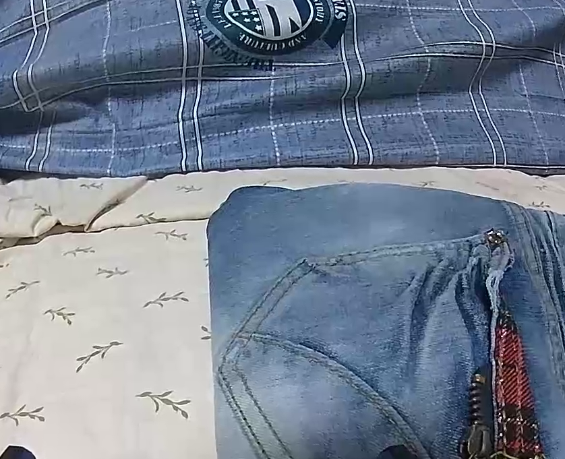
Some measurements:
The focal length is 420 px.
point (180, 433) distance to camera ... 15.0 centimetres
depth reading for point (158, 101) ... 37.6 centimetres
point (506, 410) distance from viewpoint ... 10.6 centimetres
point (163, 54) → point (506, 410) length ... 36.5 centimetres
